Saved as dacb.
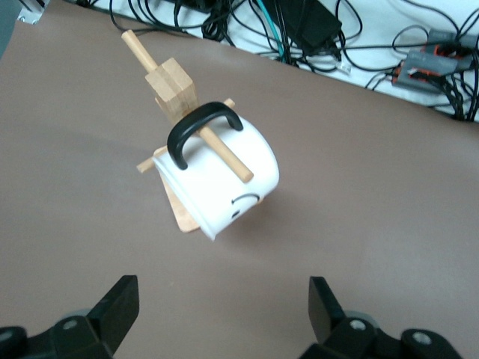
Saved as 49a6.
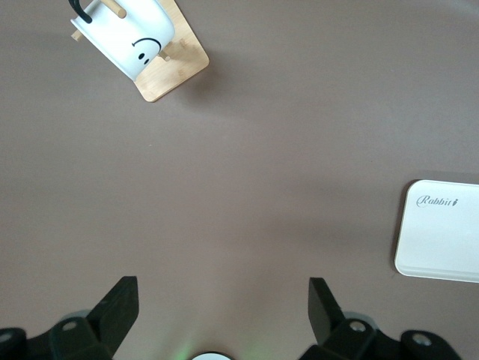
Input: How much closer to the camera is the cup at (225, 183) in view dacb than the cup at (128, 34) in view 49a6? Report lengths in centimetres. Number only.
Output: 9.3
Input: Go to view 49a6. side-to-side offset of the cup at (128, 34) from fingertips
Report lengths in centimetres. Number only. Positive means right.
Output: -12.1
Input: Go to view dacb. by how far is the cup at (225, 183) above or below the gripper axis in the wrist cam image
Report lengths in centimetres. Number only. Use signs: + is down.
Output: -5.5
